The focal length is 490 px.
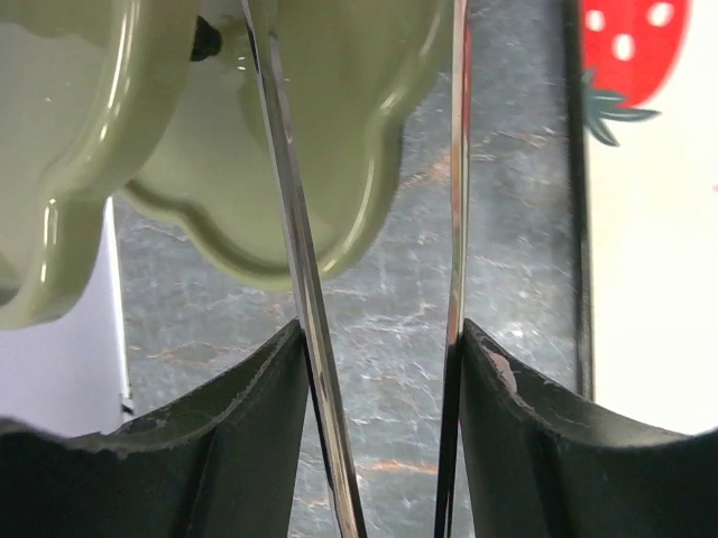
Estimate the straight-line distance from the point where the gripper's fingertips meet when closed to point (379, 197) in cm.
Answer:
10.8

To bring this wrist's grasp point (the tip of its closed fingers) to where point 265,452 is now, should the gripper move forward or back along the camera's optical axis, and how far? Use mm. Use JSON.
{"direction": "back", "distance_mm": 59}

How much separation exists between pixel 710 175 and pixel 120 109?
0.643 feet

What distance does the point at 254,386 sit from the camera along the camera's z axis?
3.70 inches

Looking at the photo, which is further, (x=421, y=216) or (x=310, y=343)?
(x=421, y=216)

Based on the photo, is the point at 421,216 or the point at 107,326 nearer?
the point at 421,216

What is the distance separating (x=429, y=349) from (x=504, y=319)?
0.151 feet

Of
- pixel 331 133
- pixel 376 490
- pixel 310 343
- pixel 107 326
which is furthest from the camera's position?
pixel 107 326

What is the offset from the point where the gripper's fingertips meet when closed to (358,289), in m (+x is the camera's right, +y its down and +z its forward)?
(-0.007, -0.007, 0.126)

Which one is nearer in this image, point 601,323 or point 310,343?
point 310,343

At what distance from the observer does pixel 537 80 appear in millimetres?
201

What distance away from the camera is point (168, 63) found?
0.394ft

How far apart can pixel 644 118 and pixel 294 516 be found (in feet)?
1.08

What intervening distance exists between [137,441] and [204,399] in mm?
25

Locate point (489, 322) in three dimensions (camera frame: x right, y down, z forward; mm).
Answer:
(65, 26, 236)

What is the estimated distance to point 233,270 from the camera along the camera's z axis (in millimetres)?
303

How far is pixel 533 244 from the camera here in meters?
0.22

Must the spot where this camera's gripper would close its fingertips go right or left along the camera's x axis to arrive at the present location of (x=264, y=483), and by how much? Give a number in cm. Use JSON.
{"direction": "left", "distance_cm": 2.4}

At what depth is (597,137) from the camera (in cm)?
18.4

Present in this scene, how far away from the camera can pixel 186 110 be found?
309mm

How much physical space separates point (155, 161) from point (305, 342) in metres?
0.25

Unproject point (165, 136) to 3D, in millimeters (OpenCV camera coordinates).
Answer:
(-126, -87, 324)

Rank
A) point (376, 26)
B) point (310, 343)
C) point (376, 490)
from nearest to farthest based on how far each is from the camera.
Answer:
point (310, 343)
point (376, 26)
point (376, 490)

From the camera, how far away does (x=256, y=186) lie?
0.953 ft

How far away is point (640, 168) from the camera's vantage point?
0.600ft

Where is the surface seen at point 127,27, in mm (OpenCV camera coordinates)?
(-52, -54, 111)

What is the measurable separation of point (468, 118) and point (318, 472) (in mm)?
243
